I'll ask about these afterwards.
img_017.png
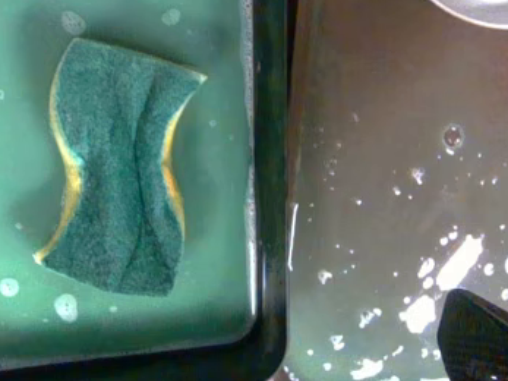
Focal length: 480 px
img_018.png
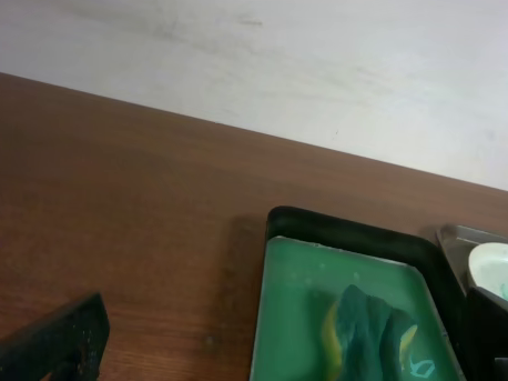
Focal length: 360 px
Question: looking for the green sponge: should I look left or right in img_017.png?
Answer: left

